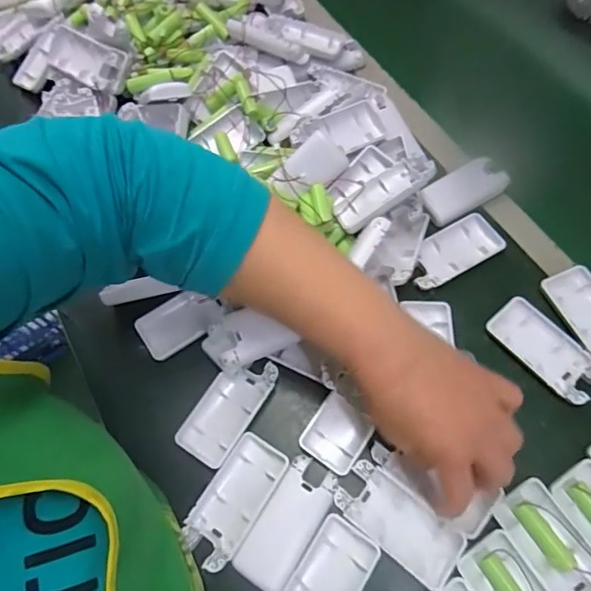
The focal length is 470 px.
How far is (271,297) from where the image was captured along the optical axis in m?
0.304

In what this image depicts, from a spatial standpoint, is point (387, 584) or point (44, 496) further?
point (387, 584)

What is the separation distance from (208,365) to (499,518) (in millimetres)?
259

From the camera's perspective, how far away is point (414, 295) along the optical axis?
426mm

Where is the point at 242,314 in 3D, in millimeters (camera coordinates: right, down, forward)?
(-45, 16, 400)

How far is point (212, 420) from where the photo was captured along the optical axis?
40.0 cm

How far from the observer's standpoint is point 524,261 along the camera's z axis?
1.431 ft

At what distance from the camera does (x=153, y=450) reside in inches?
14.97

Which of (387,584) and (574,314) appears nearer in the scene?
(387,584)

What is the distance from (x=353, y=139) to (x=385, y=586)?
38.9 centimetres

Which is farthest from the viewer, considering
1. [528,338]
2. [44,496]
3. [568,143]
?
[568,143]

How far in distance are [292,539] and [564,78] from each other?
0.644m

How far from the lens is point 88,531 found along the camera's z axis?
0.226 metres

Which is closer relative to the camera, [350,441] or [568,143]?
[350,441]

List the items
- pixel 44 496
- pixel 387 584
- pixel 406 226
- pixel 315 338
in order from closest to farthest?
pixel 44 496 < pixel 315 338 < pixel 387 584 < pixel 406 226

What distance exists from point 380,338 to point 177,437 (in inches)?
7.58

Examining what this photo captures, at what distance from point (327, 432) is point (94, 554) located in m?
0.202

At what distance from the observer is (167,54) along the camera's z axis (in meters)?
0.537

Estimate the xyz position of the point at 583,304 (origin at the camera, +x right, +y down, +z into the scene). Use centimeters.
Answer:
(25.7, 0.8, 41.9)

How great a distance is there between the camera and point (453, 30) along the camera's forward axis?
695 millimetres

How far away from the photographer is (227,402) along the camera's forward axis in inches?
15.99

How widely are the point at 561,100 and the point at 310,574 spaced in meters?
0.641

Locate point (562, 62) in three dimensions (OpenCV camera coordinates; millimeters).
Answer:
(351, -306, 616)
